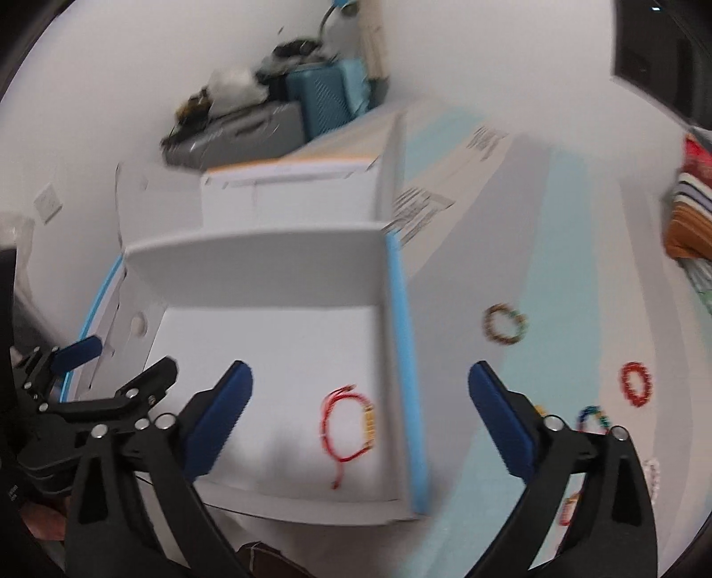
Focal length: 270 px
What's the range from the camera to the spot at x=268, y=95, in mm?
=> 754 mm
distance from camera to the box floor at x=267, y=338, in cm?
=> 31.0 cm
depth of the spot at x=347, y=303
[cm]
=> 33.0 cm
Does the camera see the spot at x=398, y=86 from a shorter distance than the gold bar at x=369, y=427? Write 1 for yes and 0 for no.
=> 0
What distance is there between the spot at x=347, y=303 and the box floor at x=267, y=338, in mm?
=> 106 mm
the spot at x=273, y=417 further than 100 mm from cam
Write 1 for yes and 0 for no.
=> 1
